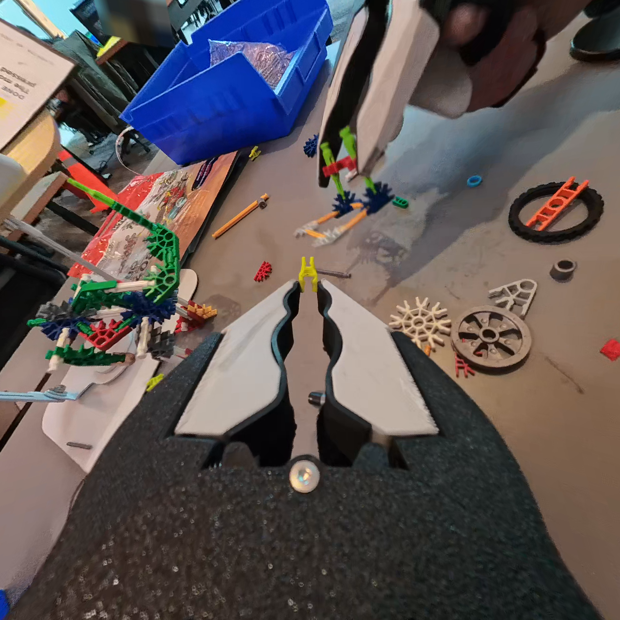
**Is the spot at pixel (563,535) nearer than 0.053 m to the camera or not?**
No.

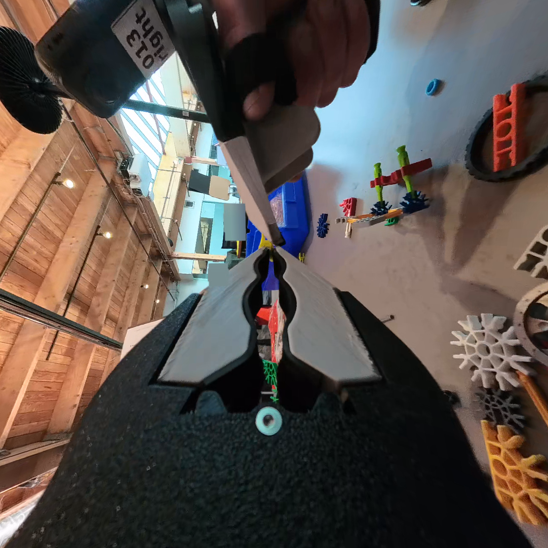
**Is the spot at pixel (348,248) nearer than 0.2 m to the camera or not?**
No.

